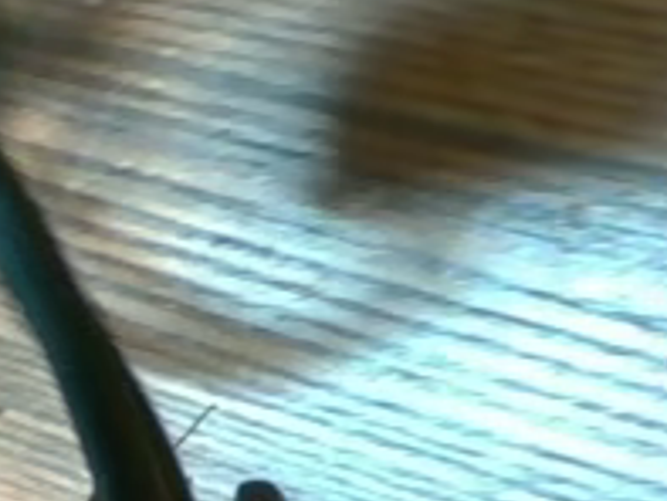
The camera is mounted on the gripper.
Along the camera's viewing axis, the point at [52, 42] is 4.5 inches out.
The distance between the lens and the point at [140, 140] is 4.6 inches.
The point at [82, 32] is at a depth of 4.4 inches.
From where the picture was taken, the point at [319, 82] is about 4.3 inches away.
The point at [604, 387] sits 4.7 inches from the camera.
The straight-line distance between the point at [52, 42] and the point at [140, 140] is 0.6 inches.
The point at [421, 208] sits 4.4 inches from the camera.
